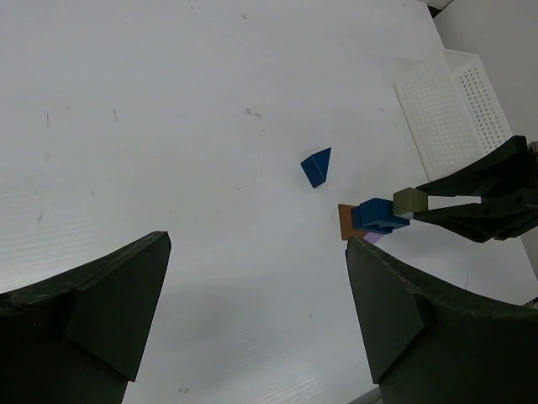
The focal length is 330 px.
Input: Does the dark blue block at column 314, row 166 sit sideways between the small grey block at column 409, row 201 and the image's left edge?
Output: Yes
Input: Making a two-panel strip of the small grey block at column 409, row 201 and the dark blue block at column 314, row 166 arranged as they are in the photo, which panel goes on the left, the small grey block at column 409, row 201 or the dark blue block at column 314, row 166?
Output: The dark blue block
